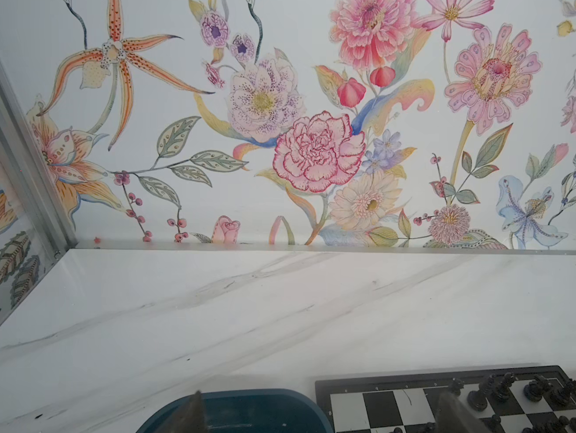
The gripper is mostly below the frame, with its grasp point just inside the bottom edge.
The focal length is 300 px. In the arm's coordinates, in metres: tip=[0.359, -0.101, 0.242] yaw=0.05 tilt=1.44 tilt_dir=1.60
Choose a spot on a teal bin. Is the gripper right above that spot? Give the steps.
Teal bin: at (260, 401)
Where the gripper would land: below the picture
Offset right in the picture ≈ -0.036 m
Offset up in the picture ≈ 0.101 m
Picture right, in the arm's axes = (cos(yaw), sin(yaw)) = (cos(0.05), sin(0.05)) = (0.999, 0.050)
Picture up, in the arm's axes = (-sin(yaw), cos(yaw)) = (-0.050, 0.999)
Move = offset right × picture right + offset up × picture up = -0.036 × (0.999, 0.050) + 0.101 × (-0.050, 0.999) = (-0.041, 0.099) m
New position = tip + move = (0.359, -0.101) + (-0.041, 0.099) = (0.318, -0.002) m
Distance to move = √((-0.041)² + 0.099²) = 0.107 m
Lined up (within 0.02 m)? 0.107 ≥ 0.02, so no
